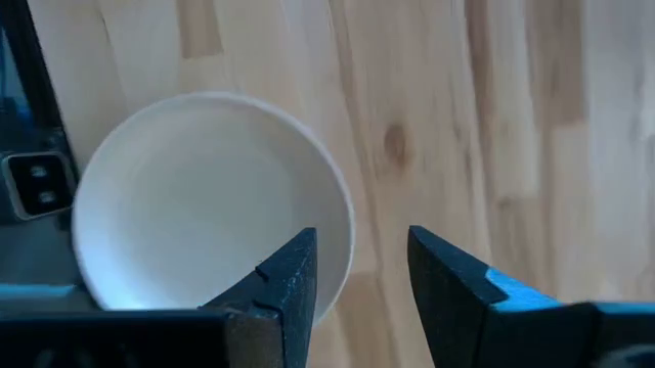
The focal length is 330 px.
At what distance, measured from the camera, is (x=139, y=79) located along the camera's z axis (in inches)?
9.86

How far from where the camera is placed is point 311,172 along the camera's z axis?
0.263 meters

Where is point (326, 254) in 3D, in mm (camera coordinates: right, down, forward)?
(-6, 57, 273)

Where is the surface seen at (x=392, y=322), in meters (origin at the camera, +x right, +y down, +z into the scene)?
(0.050, 0.118, 0.284)

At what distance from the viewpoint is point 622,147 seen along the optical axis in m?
0.262

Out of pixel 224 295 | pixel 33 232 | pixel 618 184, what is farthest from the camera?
pixel 618 184

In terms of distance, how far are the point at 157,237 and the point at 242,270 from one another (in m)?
0.074

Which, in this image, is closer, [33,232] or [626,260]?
[33,232]

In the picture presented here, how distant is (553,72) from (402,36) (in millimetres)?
119

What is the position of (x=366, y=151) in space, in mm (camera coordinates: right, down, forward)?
(25, -26, 261)

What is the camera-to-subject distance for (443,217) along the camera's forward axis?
26.9 centimetres

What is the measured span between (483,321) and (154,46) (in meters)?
0.278

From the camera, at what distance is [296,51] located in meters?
0.249

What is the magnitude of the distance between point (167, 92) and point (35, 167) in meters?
0.101

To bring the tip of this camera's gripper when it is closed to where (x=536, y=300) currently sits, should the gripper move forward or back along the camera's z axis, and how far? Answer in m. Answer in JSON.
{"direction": "back", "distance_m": 0.047}

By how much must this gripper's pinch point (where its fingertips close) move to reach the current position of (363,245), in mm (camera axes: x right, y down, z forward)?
(14, 32, 164)

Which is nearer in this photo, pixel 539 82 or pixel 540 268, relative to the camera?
pixel 539 82

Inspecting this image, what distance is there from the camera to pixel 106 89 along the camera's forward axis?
0.824 ft

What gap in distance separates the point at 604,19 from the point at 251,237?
12.53 inches

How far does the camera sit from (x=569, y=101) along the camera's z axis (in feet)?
0.840

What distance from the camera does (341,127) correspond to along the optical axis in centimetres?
25.8

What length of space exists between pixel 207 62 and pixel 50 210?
15.2 centimetres

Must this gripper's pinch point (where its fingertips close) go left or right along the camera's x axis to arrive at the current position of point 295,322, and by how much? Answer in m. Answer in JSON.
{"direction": "left", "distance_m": 0.018}

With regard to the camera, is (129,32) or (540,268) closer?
(129,32)

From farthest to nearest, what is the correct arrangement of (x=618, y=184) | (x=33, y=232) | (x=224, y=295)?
(x=618, y=184) → (x=33, y=232) → (x=224, y=295)

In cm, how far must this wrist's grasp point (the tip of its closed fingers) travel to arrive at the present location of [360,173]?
15.7

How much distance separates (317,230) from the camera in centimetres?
27.0
